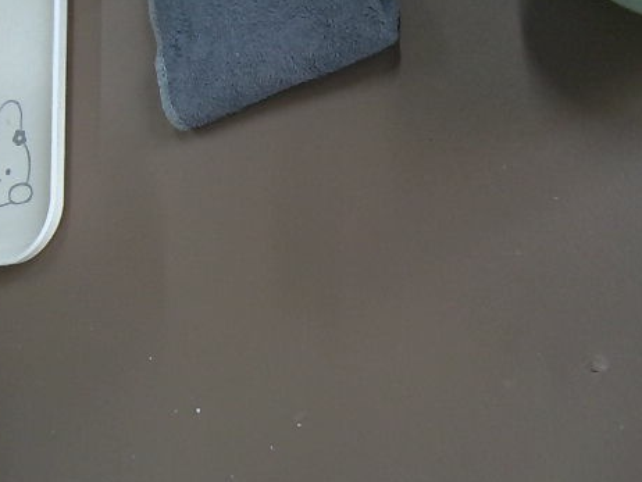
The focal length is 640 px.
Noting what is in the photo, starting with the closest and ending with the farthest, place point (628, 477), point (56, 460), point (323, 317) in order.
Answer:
point (628, 477) → point (323, 317) → point (56, 460)

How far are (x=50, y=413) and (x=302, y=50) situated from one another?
0.765 feet

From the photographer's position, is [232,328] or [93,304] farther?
[93,304]

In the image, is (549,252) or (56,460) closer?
(549,252)

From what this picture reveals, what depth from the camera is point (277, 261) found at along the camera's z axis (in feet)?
0.999

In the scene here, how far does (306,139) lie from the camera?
304 millimetres

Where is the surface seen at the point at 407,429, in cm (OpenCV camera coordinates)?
(3.7, 8.0, 26.9)

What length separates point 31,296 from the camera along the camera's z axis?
36.9cm

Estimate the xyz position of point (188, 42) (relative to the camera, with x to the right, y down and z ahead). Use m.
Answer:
(-0.067, -0.100, 0.328)

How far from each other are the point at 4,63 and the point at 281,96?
0.194 meters

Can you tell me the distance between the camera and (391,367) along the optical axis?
275 millimetres

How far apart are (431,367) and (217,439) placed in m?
0.111

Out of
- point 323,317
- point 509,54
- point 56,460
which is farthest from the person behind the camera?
point 56,460

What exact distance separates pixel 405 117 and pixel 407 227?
0.162 feet

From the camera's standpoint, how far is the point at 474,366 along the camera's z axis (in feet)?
0.852

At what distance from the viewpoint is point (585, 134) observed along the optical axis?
0.250 meters

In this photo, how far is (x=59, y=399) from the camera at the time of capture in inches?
13.87

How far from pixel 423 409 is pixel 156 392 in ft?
0.452

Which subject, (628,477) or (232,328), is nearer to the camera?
(628,477)

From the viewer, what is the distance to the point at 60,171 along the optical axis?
1.181 ft

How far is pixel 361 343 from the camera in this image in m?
0.282

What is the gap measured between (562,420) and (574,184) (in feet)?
0.304

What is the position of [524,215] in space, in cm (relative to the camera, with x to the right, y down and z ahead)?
(8.3, -1.0, 25.7)
